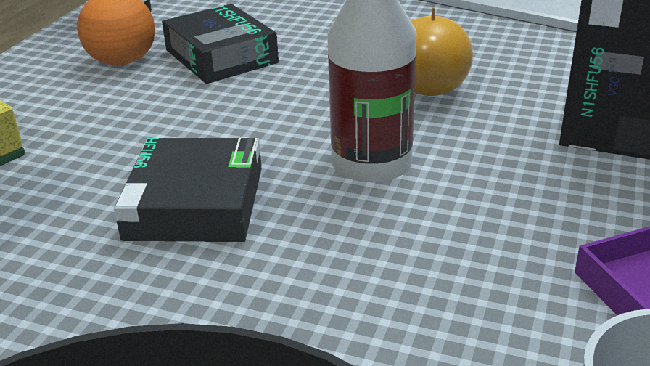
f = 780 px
Question: i need the depth for the box at pixel <190, 190>
I need it in cm. No need to be exact. Spell it out.
Answer: forty-nine centimetres

Question: Do you think the spot at pixel <158, 319> or the spot at pixel <285, 12> is closer to the camera?
Answer: the spot at pixel <158, 319>

Question: how much behind the spot at pixel <601, 51> is the spot at pixel <218, 70>
I need it in cm. No need to be exact. Spell it out.
Answer: fifteen centimetres

Question: is the spot at pixel <310, 208> further away than 20 centimetres from cam
Return a boolean.
Answer: true

Question: The spot at pixel <547, 80>: less than 160 centimetres from camera? Return a boolean.
Answer: true

Question: what is distance of the spot at pixel <575, 23> to the camera
I need it in cm. No need to be exact. Spell it out.
Answer: seventy-three centimetres

